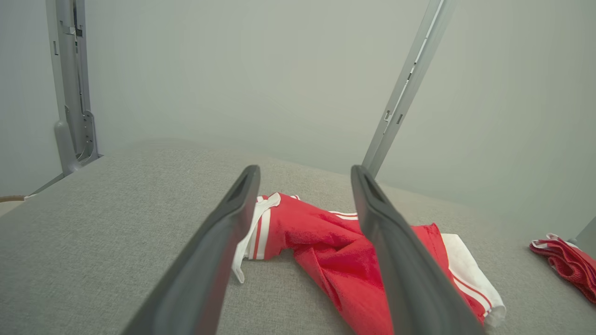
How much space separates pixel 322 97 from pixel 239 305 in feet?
2.128

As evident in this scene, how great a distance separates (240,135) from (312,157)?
269 millimetres

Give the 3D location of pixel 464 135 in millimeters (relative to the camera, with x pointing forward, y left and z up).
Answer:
(797, -596, 88)

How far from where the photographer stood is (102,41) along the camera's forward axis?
668 millimetres

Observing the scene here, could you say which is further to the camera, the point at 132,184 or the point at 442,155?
the point at 442,155

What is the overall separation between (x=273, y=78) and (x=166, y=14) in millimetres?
353

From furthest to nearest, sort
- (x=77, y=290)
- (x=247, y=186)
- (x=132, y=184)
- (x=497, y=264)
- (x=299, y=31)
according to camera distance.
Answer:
(x=299, y=31), (x=497, y=264), (x=132, y=184), (x=77, y=290), (x=247, y=186)

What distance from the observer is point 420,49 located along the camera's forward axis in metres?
0.687

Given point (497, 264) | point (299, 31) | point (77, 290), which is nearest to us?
point (77, 290)

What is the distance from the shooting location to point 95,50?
679mm

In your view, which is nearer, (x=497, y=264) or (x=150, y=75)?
(x=497, y=264)

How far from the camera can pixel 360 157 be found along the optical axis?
0.835 meters

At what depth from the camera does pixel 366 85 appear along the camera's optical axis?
0.729 meters

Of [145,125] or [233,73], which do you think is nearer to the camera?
[233,73]

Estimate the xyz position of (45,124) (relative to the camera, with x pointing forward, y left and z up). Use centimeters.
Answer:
(58.0, 68.1, 9.6)

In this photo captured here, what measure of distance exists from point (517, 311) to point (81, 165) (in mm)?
1104

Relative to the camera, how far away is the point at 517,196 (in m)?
0.903

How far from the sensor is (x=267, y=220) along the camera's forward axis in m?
0.242

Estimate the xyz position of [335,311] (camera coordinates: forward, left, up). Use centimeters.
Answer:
(22.8, -3.8, -15.4)

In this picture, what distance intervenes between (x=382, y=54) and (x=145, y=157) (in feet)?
2.255

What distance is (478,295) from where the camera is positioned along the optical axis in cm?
25.1

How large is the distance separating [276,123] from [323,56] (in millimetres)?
260

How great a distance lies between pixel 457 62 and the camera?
2.296 ft
